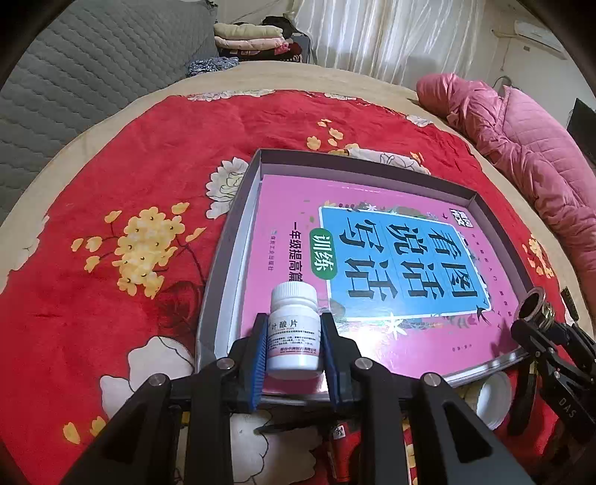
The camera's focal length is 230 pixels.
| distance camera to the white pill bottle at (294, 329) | 4.0 in. |
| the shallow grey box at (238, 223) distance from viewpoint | 6.6 in. |
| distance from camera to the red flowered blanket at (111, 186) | 7.6 in. |
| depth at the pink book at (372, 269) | 6.8 in. |
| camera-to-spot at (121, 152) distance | 9.6 in. |
